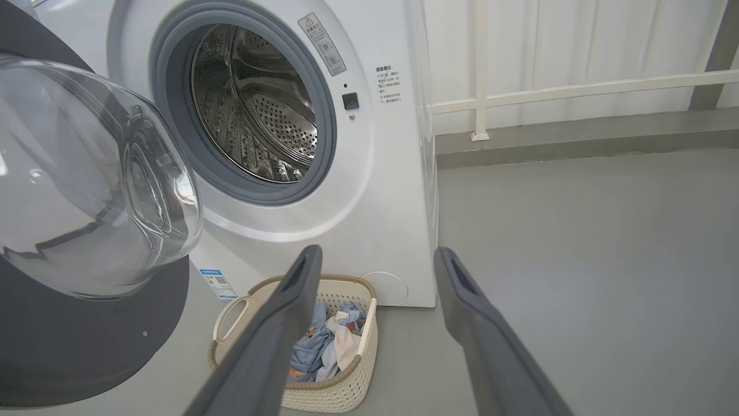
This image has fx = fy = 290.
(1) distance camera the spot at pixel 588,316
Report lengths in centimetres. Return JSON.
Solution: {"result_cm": 53.7}
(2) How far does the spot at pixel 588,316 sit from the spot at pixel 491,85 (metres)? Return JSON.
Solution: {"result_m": 0.908}
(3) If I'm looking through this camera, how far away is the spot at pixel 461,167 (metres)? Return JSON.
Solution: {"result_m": 1.201}
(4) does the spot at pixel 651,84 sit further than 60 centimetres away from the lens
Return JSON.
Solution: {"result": true}
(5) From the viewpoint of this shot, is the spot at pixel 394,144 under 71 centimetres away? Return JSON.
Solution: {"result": true}
